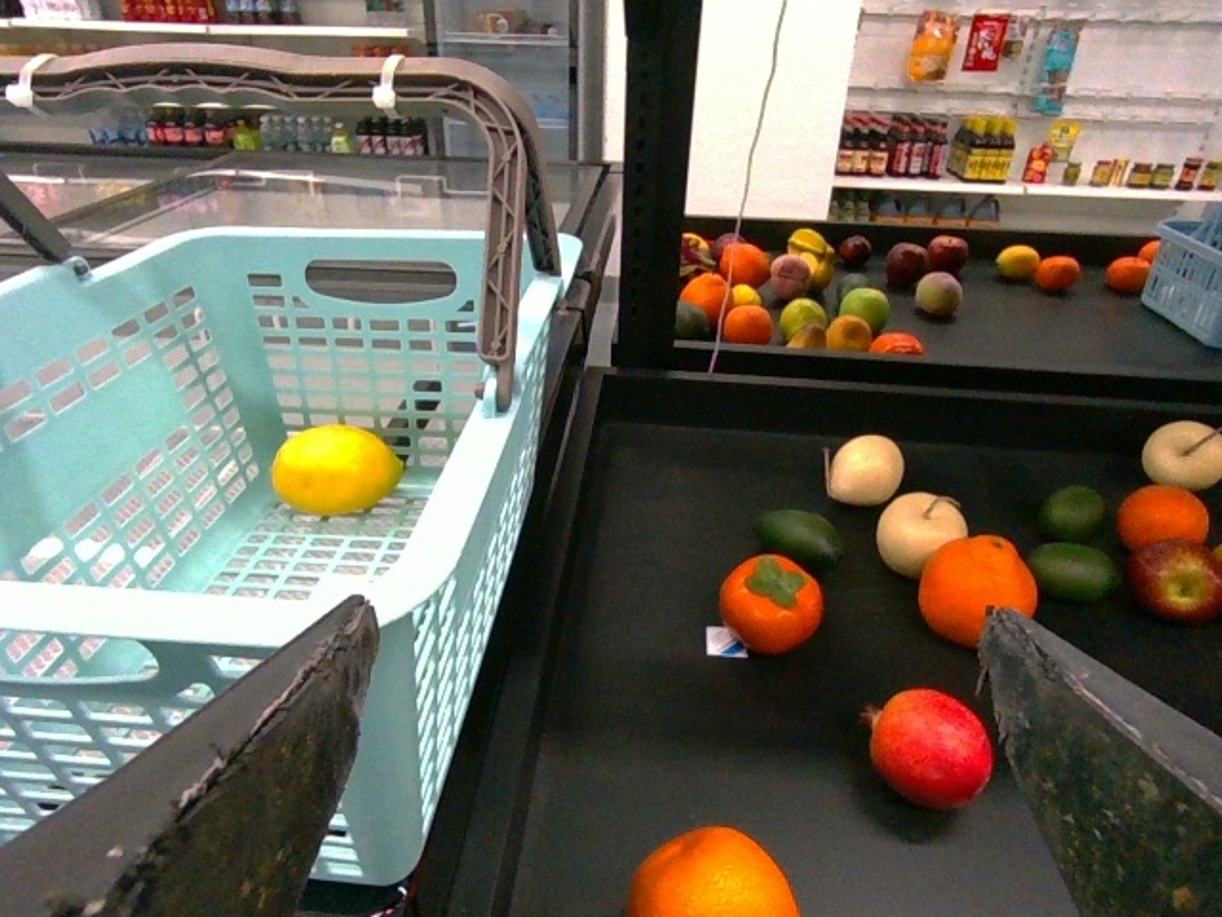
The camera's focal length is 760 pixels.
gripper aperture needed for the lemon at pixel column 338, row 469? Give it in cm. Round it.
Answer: It measures about 6 cm.
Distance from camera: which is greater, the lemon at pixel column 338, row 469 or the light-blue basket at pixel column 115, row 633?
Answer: The more distant is the lemon.
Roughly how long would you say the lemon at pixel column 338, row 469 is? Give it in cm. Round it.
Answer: Estimated 9 cm.
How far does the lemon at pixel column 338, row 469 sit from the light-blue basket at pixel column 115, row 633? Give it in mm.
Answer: About 330 mm apart.
